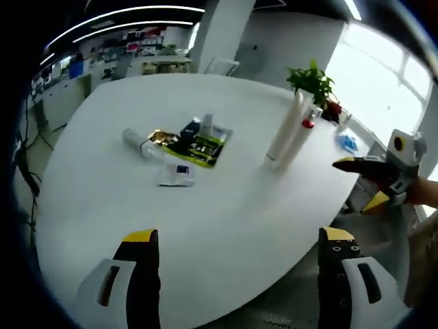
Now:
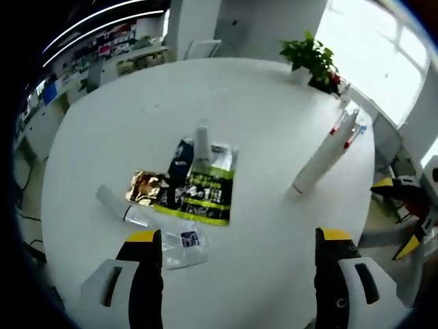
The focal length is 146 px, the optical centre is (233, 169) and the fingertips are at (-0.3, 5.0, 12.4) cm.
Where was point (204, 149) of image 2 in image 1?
[208, 123]
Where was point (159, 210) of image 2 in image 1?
[167, 151]
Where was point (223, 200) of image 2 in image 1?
[213, 154]
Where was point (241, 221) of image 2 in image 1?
[224, 169]
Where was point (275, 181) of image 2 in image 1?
[256, 154]
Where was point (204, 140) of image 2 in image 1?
[209, 120]
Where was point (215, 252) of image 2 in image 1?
[199, 183]
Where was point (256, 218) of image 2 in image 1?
[236, 170]
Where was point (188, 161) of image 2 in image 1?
[195, 131]
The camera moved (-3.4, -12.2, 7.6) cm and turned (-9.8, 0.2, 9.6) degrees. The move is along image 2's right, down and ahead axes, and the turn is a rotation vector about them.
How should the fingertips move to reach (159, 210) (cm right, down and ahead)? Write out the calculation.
In image 1: (167, 151)
Lens distortion: too large to triangulate
Depth by eye ≈ 19.3 cm
Right of the camera ≈ -11.1 cm
Down from the camera ≈ 6.3 cm
From the fingertips = (right, down, depth) - fingertips = (-11.1, 6.3, 19.3) - (-0.3, 5.0, 12.4) = (-10.8, 1.3, 6.9) cm
If I closed now, would that point be between the fingertips? no
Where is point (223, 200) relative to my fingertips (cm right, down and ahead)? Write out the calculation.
In image 1: (213, 154)
Lens distortion: small
Corrected for the turn = (213, 154) rotated by (9.8, -0.2, -9.6) degrees = (207, 132)
Shift in y = 132 - 200 = -68 px
Pixels from centre = 132 - 169 = -37 px
Depth = (focal length * move down - pixels from centre * move ahead) / shift = (146 * (-12.2) - (-37) * 7.6) / (-68) = (-1781.2 - (-281.2)) / (-68) = -1500 / (-68) = 22.1 cm
Right of the camera = (x - centre x) * depth / focal length = (223 - 233) * 22.1 / 146 = -1.5 cm
Down from the camera = (y - centre y) * depth / focal length = (200 - 169) * 22.1 / 146 = 4.7 cm
From the fingertips = (right, down, depth) - fingertips = (-1.5, 4.7, 22.1) - (-0.3, 5.0, 12.4) = (-1.2, -0.3, 9.7) cm
If I closed now, would that point be between the fingertips? no
